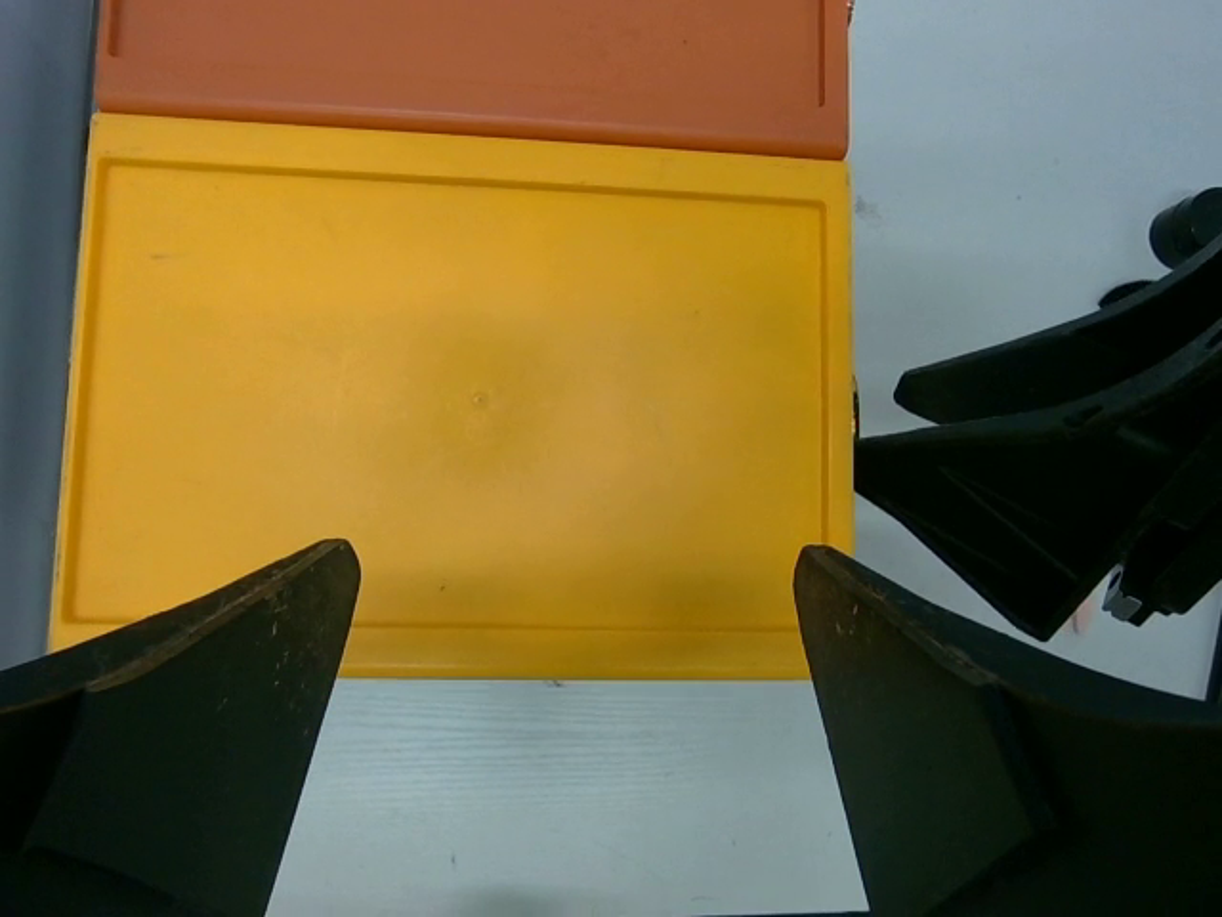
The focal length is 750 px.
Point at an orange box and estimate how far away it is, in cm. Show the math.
Pixel: (690, 75)
Opposite edges: (98, 79), (846, 79)
Size in pixels = 846 - 98 = 748 px
True size ≈ 22.7 cm
Distance = focal length · true size / size in pixels = 750 · 22.7 / 748 = 22.8 cm
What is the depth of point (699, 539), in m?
0.223
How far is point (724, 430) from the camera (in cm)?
22.7
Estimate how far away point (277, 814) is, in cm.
11.5
